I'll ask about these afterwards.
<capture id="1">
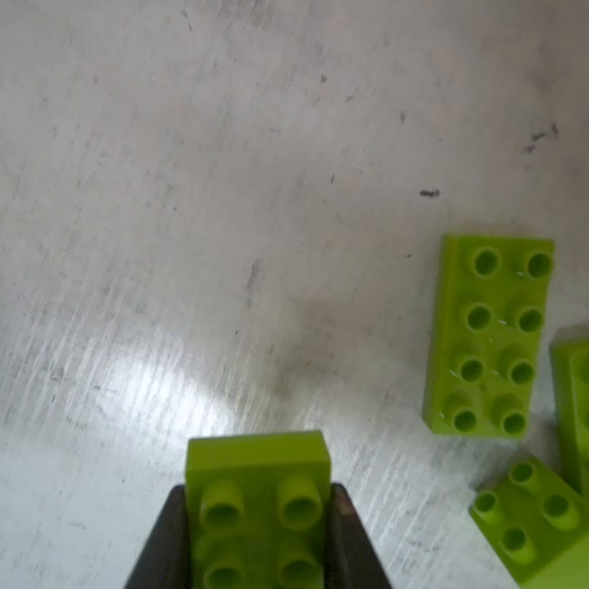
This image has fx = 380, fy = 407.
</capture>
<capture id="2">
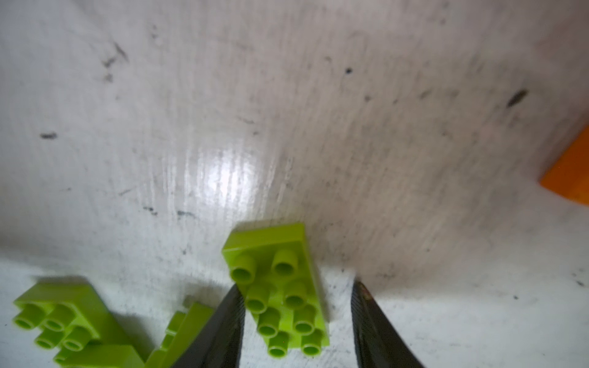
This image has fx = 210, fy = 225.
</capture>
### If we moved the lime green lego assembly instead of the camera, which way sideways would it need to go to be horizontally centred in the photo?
Right

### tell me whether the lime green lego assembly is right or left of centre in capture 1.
Right

